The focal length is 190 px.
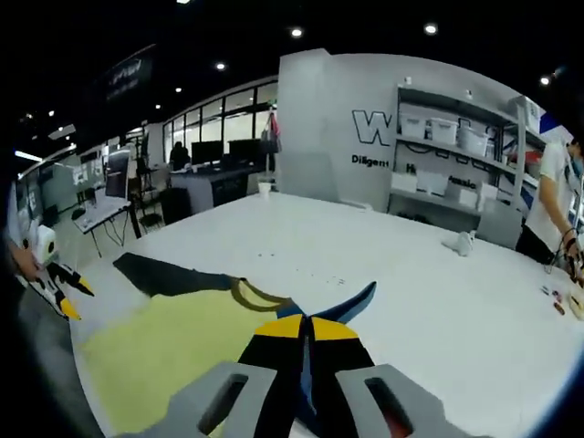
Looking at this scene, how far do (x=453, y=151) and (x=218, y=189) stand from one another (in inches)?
102.21

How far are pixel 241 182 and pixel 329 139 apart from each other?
1.33m

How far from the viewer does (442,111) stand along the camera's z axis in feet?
5.20

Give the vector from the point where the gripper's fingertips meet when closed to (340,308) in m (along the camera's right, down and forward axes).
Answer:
(0.019, 0.008, 0.013)

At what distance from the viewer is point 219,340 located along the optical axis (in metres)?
0.26

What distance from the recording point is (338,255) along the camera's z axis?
531 millimetres

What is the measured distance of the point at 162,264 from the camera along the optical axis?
0.43 metres

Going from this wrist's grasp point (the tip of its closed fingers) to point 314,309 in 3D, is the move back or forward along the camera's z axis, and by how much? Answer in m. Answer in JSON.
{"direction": "forward", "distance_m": 0.219}

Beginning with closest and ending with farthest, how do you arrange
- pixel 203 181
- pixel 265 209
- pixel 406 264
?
pixel 406 264 → pixel 265 209 → pixel 203 181

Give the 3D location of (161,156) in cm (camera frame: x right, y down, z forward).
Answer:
(-460.5, -235.2, 471.1)

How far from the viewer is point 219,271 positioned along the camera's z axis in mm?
438

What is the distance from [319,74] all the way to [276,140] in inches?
46.05

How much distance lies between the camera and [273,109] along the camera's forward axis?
3.12m

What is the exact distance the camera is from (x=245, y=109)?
3.41 meters

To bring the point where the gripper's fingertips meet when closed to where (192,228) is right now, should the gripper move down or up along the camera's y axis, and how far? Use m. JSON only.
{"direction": "up", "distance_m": 0.056}

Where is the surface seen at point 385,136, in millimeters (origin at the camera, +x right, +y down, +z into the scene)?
(1059, -1179, 2102)

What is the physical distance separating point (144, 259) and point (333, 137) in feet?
8.33

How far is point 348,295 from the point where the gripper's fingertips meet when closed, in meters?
0.28

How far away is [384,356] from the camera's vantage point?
0.24 metres

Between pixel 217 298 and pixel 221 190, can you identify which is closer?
pixel 217 298

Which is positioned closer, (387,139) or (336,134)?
(387,139)

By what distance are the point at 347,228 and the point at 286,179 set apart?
2.150 ft

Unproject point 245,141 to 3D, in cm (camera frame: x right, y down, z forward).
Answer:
(-114.7, -173.1, 345.2)

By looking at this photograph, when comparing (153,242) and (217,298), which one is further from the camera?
(153,242)

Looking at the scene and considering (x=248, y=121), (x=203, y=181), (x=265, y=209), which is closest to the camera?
(x=265, y=209)

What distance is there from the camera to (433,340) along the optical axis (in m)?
0.25

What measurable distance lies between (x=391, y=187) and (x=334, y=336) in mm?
1937
